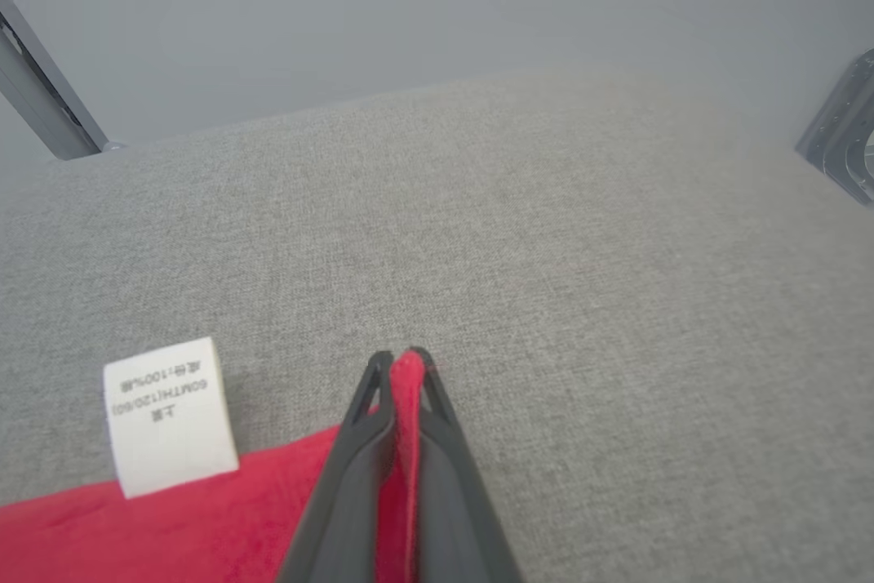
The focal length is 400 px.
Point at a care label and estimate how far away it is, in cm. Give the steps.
Location: (169, 416)
Edge pixels: (154, 349), (181, 483)
Size in the image = √((181 − 154)² + (483 − 349)²) = 137 px
Physical size ≈ 3.1 cm
Depth = focal length × physical size ÷ size in the image = 400 × 3.1 ÷ 137 = 9.1 cm
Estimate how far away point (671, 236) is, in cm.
13.7
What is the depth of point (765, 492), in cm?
9.0
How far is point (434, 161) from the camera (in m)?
0.17
